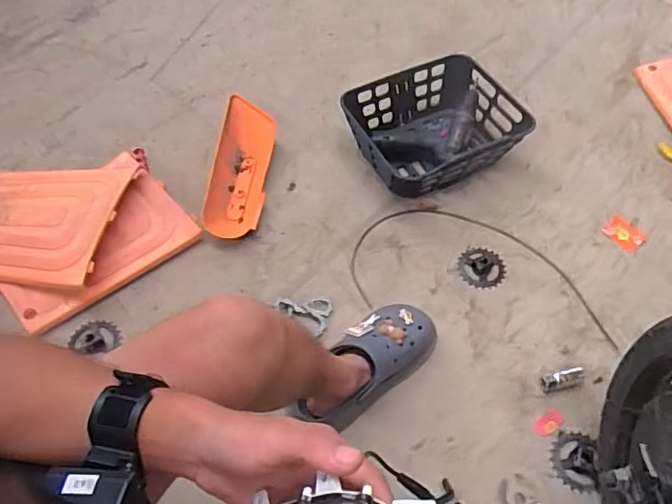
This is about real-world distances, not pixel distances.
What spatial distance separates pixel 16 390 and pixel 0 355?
3.5 centimetres

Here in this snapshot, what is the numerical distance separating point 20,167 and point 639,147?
1.312 metres

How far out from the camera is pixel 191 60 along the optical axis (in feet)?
4.366

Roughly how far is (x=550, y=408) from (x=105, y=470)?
2.339 ft

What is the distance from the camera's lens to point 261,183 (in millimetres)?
1090

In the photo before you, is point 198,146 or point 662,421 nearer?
point 662,421

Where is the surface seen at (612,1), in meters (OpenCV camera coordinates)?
(0.743, -0.674, 1.472)

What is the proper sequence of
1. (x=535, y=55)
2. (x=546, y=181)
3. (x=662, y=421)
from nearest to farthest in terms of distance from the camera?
(x=662, y=421)
(x=546, y=181)
(x=535, y=55)

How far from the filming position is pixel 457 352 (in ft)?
3.005

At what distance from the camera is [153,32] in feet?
4.564

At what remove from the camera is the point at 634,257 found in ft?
3.377

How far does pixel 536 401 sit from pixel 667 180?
58.7cm

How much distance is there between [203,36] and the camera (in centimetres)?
136.7

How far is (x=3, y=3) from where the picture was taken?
4.793 feet

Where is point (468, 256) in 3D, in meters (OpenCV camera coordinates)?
(0.247, 0.008, 1.020)

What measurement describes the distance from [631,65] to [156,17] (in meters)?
1.197

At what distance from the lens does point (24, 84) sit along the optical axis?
1.287m

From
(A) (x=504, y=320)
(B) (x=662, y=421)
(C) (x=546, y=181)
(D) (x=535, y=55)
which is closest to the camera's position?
(B) (x=662, y=421)

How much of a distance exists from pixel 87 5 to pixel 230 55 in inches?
18.35

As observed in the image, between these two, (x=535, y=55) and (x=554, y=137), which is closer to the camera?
(x=554, y=137)

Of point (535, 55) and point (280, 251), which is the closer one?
point (280, 251)

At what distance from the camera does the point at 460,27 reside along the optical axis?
1.413 m

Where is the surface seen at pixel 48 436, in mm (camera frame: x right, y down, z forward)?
(-203, 130, 386)
